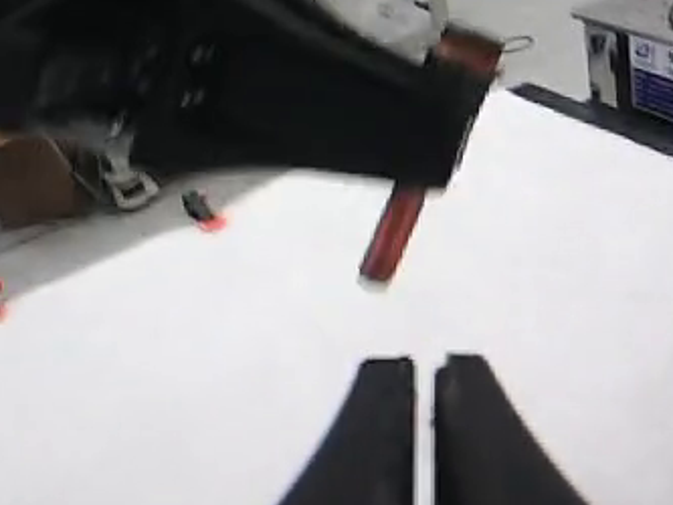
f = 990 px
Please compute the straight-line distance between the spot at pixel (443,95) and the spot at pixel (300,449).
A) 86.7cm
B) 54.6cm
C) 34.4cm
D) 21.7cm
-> C) 34.4cm
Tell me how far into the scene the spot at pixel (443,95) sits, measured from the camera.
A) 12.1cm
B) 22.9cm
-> B) 22.9cm
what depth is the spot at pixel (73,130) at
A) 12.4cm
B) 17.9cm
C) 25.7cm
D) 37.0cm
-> C) 25.7cm
